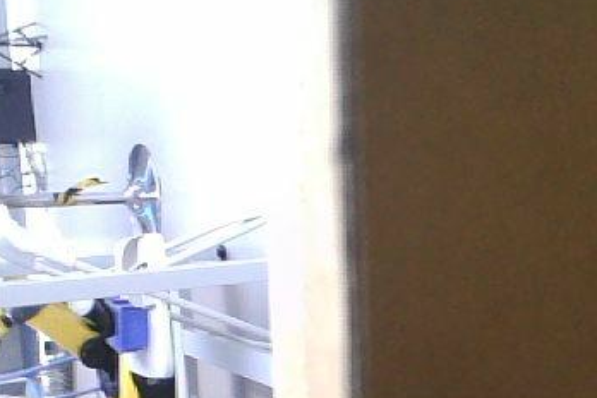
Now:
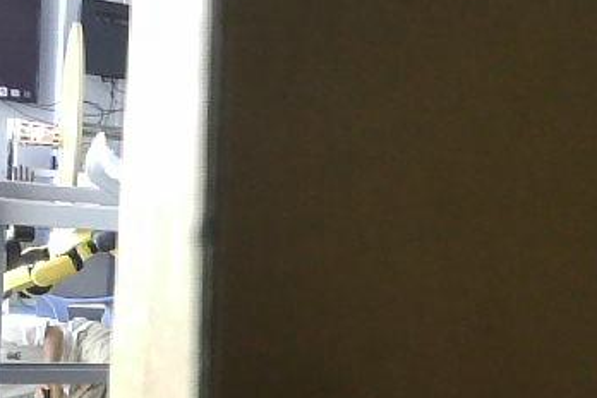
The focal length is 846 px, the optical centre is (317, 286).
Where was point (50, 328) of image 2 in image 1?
out of view
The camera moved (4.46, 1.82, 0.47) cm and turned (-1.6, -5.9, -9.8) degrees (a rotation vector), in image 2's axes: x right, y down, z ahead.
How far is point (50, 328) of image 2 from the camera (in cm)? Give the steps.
In image 1: out of view, so can't triangulate
Depth by eye ~ 342.4 cm
